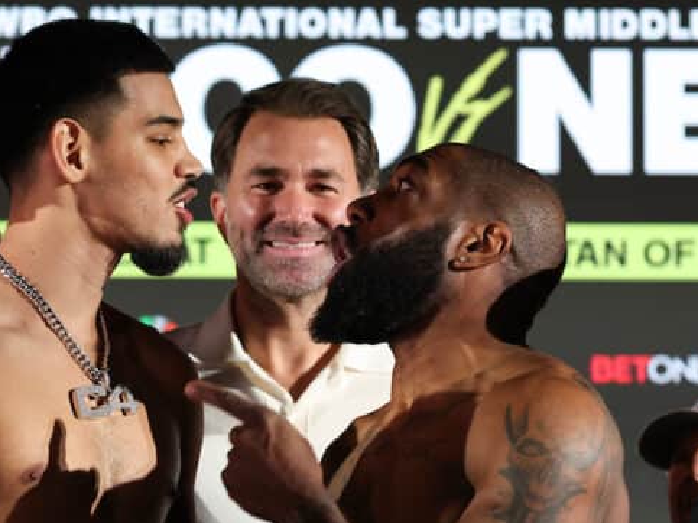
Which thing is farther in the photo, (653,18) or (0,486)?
(653,18)

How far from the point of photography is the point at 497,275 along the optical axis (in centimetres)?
244

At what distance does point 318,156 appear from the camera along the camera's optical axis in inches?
135

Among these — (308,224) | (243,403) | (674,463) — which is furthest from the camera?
(674,463)

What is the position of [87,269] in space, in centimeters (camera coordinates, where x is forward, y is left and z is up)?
(253, 36, -1)

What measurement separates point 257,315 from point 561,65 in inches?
58.8

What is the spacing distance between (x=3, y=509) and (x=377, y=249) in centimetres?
61

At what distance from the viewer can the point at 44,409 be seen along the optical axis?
2.34m

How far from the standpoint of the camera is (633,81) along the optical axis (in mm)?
4632

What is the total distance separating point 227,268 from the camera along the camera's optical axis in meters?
4.49

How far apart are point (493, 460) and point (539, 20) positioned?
259 centimetres

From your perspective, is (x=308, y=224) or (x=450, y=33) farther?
(x=450, y=33)

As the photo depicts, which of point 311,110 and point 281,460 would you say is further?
point 311,110

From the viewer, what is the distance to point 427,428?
2.32 metres

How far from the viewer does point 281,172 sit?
11.1ft

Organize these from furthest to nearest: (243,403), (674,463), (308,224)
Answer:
(674,463)
(308,224)
(243,403)

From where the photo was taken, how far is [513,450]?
2.18 metres

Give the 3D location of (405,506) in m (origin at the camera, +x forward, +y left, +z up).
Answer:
(2.27, -0.07, -0.30)

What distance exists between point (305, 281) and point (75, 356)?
3.06ft

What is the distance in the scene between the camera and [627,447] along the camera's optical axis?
14.8 ft

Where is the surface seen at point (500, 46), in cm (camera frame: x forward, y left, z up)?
(461, -38, 54)

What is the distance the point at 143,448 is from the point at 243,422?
0.93 ft

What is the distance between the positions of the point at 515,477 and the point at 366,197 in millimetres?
562
